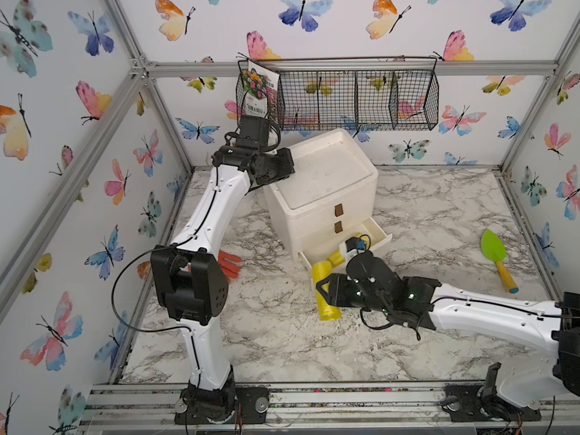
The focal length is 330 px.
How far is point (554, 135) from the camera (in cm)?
100.0
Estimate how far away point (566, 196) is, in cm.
94.7
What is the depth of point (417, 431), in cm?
73.1
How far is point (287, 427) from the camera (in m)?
0.729
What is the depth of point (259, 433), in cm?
73.0
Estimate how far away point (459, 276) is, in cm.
96.3
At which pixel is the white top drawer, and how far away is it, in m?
(338, 208), 0.854 m
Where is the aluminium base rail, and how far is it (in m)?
(100, 407), 0.761 m
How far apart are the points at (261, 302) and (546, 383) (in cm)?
65.8
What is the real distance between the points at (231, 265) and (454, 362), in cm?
64.8
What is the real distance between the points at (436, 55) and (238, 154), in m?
0.656
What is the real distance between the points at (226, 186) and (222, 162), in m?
0.063
